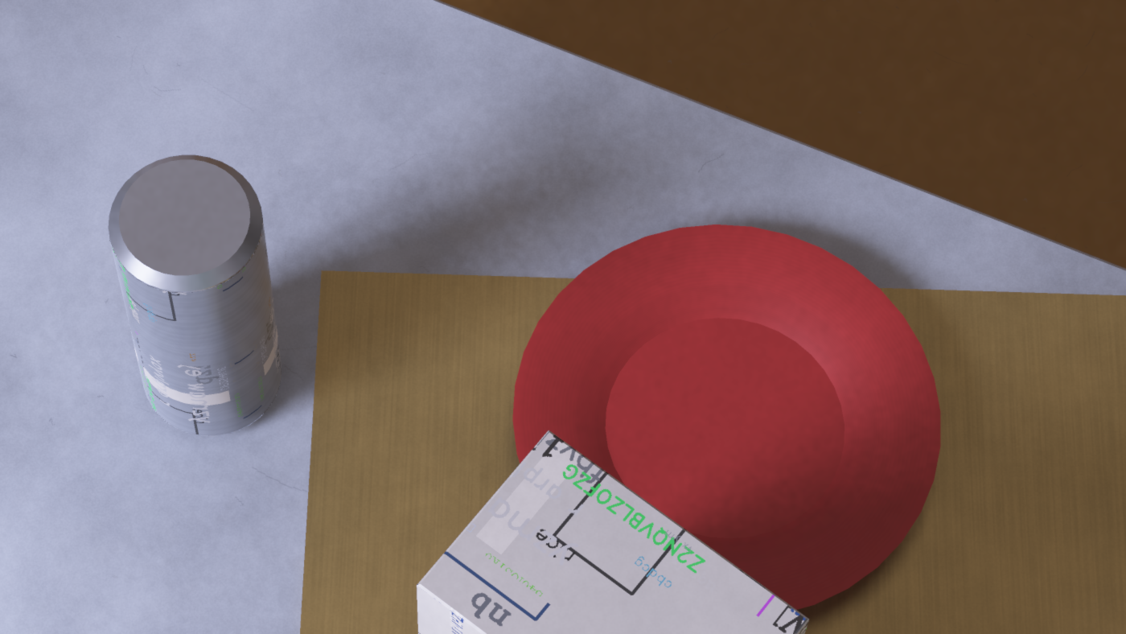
[request] Depth estimate for the can at (x=197, y=293), please. Round it.
[reply] 103 cm
[request] I'd like the distance from the camera to the plate at (x=743, y=400). Round it.
[reply] 115 cm
[request] distance from camera to the surface at (x=9, y=16)? Round it.
[reply] 122 cm
[request] need distance the surface at (x=111, y=325) to the surface at (x=195, y=417)
Round it.
[reply] 6 cm
[request] The surface at (x=760, y=429) — depth? Round it.
[reply] 115 cm
